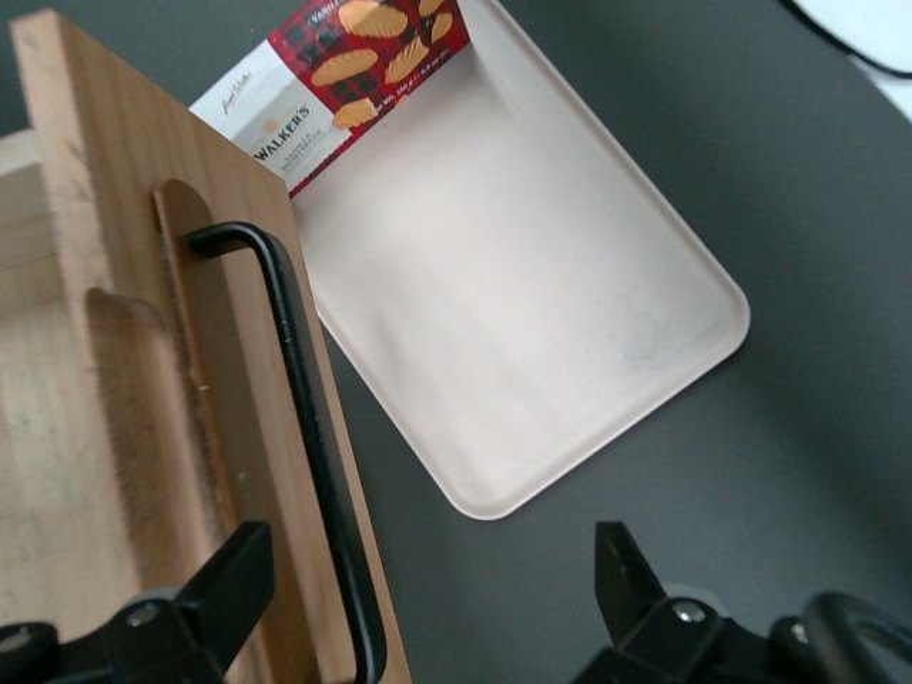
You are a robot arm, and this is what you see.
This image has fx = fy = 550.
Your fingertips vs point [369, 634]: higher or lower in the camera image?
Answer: In the camera image, the fingertips appear higher than point [369, 634].
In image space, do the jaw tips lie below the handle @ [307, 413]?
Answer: Yes.
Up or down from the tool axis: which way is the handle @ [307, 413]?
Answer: Move the gripper up.
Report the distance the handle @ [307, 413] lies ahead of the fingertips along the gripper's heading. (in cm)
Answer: The handle @ [307, 413] is 2.8 cm ahead.
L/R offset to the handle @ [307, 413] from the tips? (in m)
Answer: 0.041 m to the left or so.
